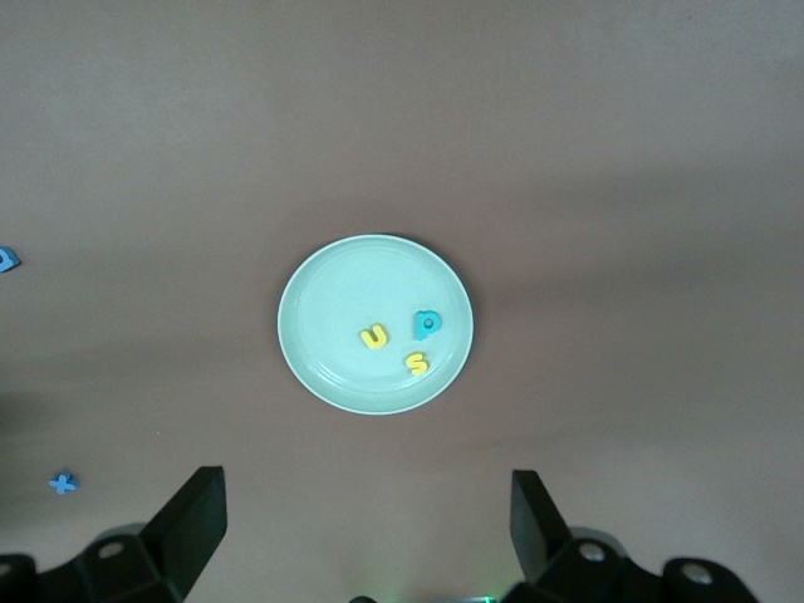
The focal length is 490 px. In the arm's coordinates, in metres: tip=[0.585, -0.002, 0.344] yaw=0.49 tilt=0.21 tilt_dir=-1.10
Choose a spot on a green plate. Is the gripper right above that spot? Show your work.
Green plate: at (327, 303)
Going straight down, the gripper lands at: (391, 255)
Error right in the image ~ -0.068 m
Error up in the image ~ -0.051 m
Image right, in the arm's axes = (cos(yaw), sin(yaw)) = (cos(0.49), sin(0.49)) = (0.882, 0.471)
Image up, in the arm's axes = (-sin(yaw), cos(yaw)) = (-0.471, 0.882)
Move = error right * image right + error up * image up = -0.068 * (0.882, 0.471) + (-0.051) * (-0.471, 0.882) = (-0.036, -0.077) m
New position = tip + move = (0.585, -0.002) + (-0.036, -0.077) = (0.549, -0.079) m
Distance to move = sqrt((-0.036)**2 + (-0.077)**2) = 0.085 m
Lined up (within 0.02 m)? 0.085 >= 0.02, so no
